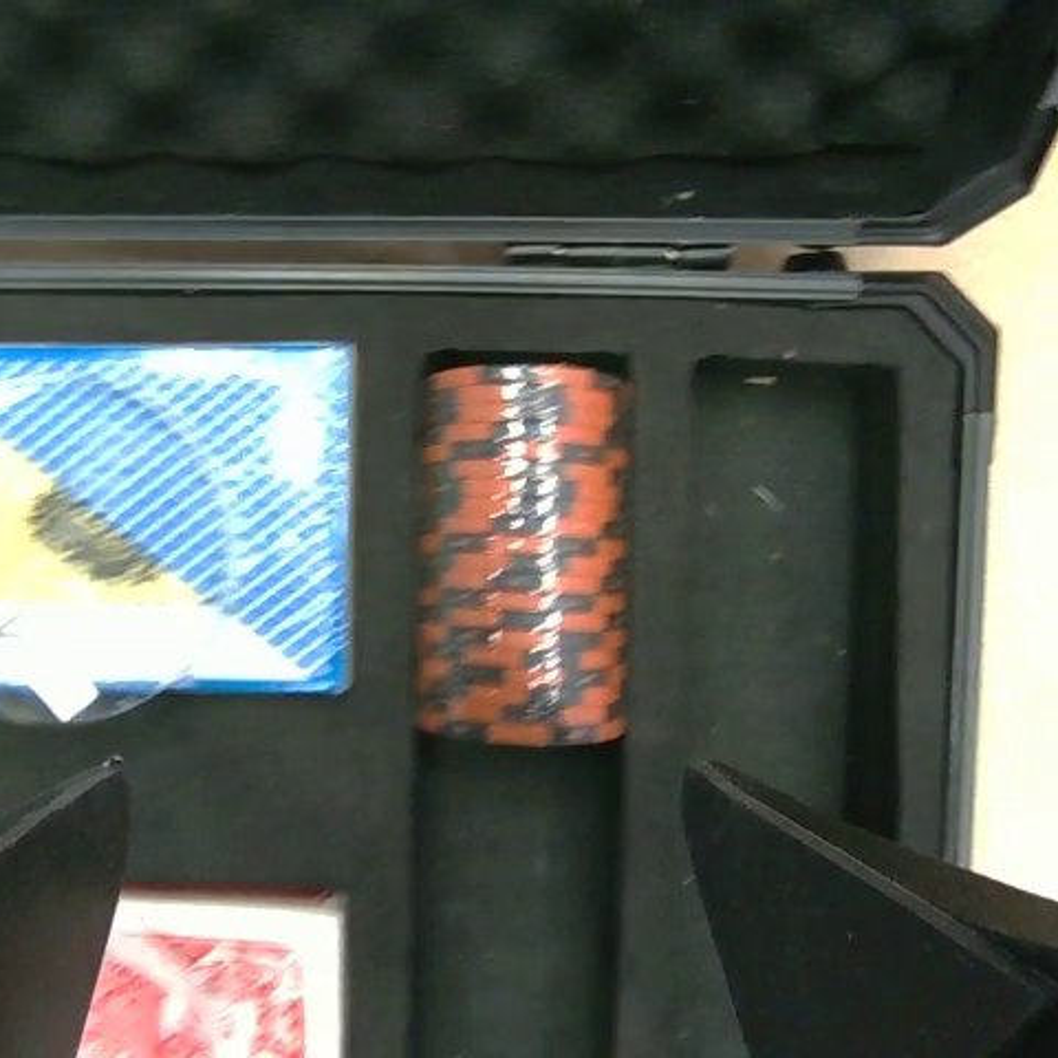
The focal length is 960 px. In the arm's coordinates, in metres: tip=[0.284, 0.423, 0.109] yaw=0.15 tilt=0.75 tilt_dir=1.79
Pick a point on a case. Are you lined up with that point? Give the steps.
Case: pixel (602, 137)
Where the gripper would land if lowered vertically: (420, 731)
Offset right in the image ~ 0.035 m
Offset up in the image ~ 0.113 m
Image right, in the arm's axes = (cos(yaw), sin(yaw)) = (cos(0.15), sin(0.15)) = (0.989, 0.149)
Image up, in the arm's axes = (-sin(yaw), cos(yaw)) = (-0.149, 0.989)
Move = offset right * image right + offset up * image up = 0.035 * (0.989, 0.149) + 0.113 * (-0.149, 0.989) = (0.018, 0.117) m
Goal = tip + move = (0.284, 0.423) + (0.018, 0.117) = (0.302, 0.540) m
Distance to move = sqrt(0.018**2 + 0.117**2) = 0.118 m
Lined up (within 0.02 m)? 0.118 >= 0.02, so no
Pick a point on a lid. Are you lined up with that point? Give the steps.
Lid: pixel (829, 122)
Where the gripper would land if lowered vertically: (420, 731)
Offset right in the image ~ 0.078 m
Offset up in the image ~ 0.117 m
Image right, in the arm's axes = (cos(yaw), sin(yaw)) = (cos(0.15), sin(0.15)) = (0.989, 0.149)
Image up, in the arm's axes = (-sin(yaw), cos(yaw)) = (-0.149, 0.989)
Move = offset right * image right + offset up * image up = 0.078 * (0.989, 0.149) + 0.117 * (-0.149, 0.989) = (0.060, 0.127) m
Goal = tip + move = (0.284, 0.423) + (0.060, 0.127) = (0.344, 0.550) m
Distance to move = sqrt(0.060**2 + 0.127**2) = 0.140 m
Lined up (within 0.02 m)? 0.140 >= 0.02, so no
